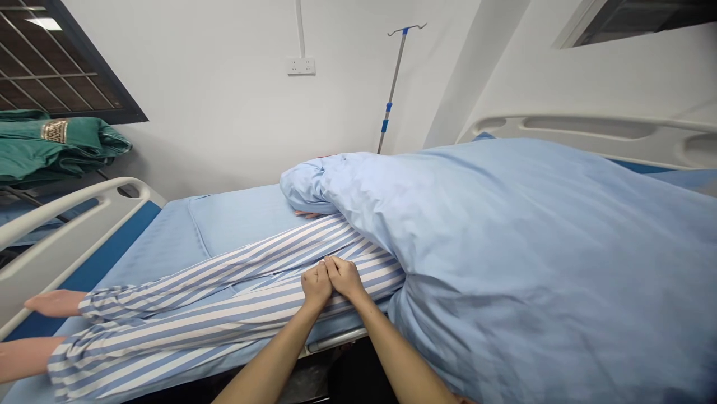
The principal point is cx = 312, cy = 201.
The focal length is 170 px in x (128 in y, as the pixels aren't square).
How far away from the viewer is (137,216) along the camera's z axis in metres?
0.783

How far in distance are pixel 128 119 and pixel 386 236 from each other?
160.8 cm

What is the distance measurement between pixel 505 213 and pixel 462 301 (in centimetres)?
18.1

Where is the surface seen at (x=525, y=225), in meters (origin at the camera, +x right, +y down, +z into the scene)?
(0.303, 0.046, 0.247)

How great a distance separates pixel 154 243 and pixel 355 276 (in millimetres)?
787

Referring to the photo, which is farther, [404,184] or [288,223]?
[288,223]

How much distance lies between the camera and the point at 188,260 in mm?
617

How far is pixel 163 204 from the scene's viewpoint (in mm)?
956

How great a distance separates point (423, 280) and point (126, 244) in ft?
3.275

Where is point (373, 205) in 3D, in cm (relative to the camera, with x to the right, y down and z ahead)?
(13.0, 1.1, 38.0)

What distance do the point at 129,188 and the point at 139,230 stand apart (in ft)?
2.791

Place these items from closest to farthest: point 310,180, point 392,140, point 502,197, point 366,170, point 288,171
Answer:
point 502,197 < point 366,170 < point 310,180 < point 288,171 < point 392,140

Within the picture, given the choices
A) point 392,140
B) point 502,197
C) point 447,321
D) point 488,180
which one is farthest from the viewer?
point 392,140

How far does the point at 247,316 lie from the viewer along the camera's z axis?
35.9 cm

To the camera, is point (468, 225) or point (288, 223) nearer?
point (468, 225)

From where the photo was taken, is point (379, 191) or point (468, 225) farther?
point (379, 191)

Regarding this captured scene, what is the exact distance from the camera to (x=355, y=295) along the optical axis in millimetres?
333

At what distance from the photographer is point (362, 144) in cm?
141.1

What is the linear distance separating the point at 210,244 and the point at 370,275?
0.612m

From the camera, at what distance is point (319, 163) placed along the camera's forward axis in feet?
2.253

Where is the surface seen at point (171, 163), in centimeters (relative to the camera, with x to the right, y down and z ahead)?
(-106.3, -37.3, 129.9)

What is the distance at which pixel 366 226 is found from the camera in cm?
39.0

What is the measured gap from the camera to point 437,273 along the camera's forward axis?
257mm
